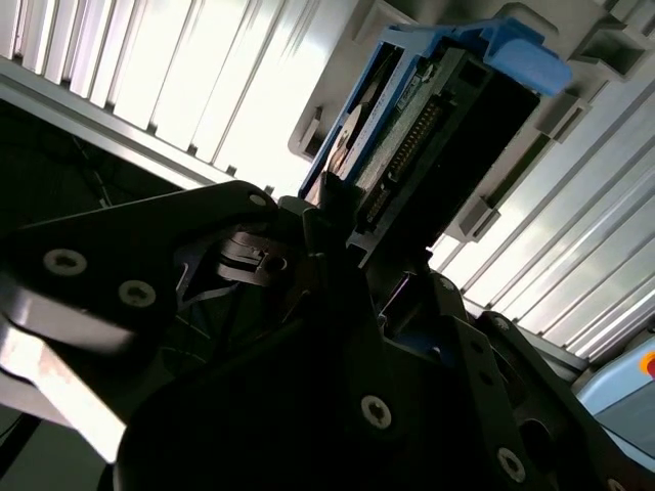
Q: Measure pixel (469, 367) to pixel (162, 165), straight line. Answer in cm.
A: 36.7 cm
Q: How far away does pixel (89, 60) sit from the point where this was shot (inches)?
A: 13.4 in
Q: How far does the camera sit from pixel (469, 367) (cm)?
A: 8.8 cm
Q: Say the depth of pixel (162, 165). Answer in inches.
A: 15.2 in
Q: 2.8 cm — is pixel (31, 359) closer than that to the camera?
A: no
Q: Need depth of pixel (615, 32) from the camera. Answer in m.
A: 0.291 m
